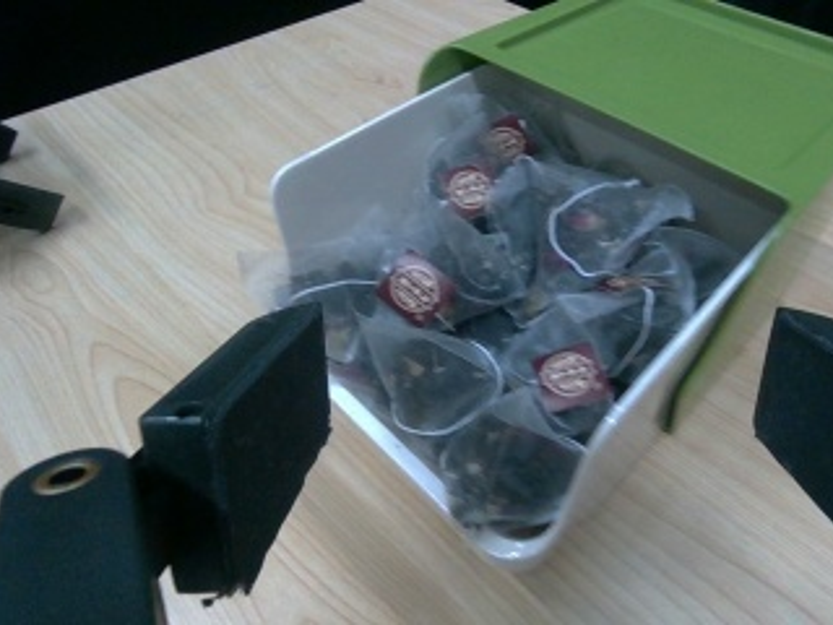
Tell me whether the green lid is left or right of the tea bag located at <508, 462> in the image. right
Taking the tea bag located at <508, 462> as reference, does the box located at <704, 95> lie to the right or left of it in the picture? right
Is the tea bag located at <508, 462> wider than a width of 2cm? yep
